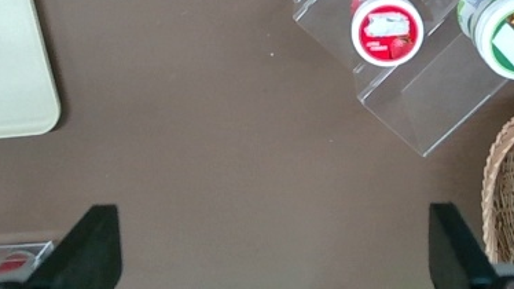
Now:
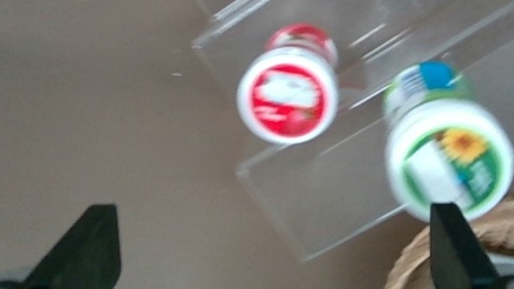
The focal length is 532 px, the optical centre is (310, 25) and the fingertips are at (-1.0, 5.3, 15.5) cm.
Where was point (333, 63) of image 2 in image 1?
[410, 1]
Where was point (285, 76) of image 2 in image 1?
[382, 15]
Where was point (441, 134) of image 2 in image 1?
[511, 17]
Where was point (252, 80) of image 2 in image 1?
[359, 24]
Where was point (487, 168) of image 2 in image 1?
out of view
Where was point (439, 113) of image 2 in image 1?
[506, 4]
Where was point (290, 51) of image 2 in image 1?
out of view
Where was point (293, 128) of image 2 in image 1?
[397, 53]
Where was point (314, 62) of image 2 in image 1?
[400, 0]
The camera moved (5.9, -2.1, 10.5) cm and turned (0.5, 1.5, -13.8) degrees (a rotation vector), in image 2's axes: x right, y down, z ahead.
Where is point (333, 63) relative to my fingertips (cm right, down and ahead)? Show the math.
Same point in image 1: (410, 1)
Lens distortion: small
Corrected for the turn = (410, 1) rotated by (-0.5, -1.5, 13.8) degrees = (398, 28)
Disparity in x = 398 - 333 = 65 px
Pixels from centre = 398 - 310 = 88 px
Depth = (focal length * move right - pixels from centre * move ahead) / disparity = (532 * 5.9 - 88 * 10.5) / 65 = (3138.8 - 924) / 65 = 2214.8 / 65 = 34.1 cm
Right of the camera = (x - centre x) * depth / focal length = (333 - 310) * 34.1 / 532 = 1.5 cm
Down from the camera = (y - centre y) * depth / focal length = (63 - 25) * 34.1 / 532 = 2.4 cm
From the fingertips = (right, down, depth) - fingertips = (1.5, 2.4, 34.1) - (-1.0, 5.3, 15.5) = (2.5, -2.9, 18.6) cm
Would closing now pinch that exact spot? no
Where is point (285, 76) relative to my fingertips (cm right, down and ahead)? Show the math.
Same point in image 1: (382, 15)
Lens distortion: small
Corrected for the turn = (382, 15) rotated by (-0.5, -1.5, 13.8) degrees = (368, 35)
Disparity in x = 368 - 285 = 83 px
Pixels from centre = 368 - 310 = 58 px
Depth = (focal length * move right - pixels from centre * move ahead) / disparity = (532 * 5.9 - 58 * 10.5) / 83 = (3138.8 - 609) / 83 = 2529.8 / 83 = 30.5 cm
Right of the camera = (x - centre x) * depth / focal length = (285 - 310) * 30.5 / 532 = -1.4 cm
Down from the camera = (y - centre y) * depth / focal length = (76 - 25) * 30.5 / 532 = 2.9 cm
From the fingertips = (right, down, depth) - fingertips = (-1.4, 2.9, 30.5) - (-1.0, 5.3, 15.5) = (-0.4, -2.4, 15.0) cm
Would closing now pinch that exact spot? no
